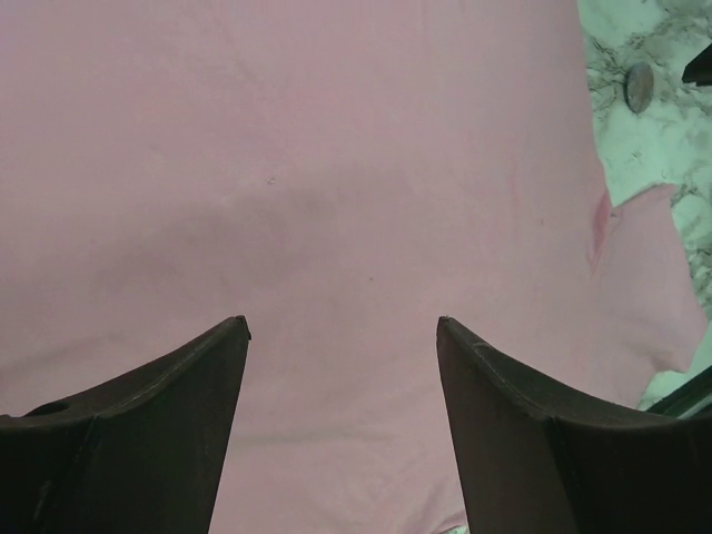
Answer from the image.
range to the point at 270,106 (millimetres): 249
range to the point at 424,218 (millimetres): 302
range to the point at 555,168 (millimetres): 357
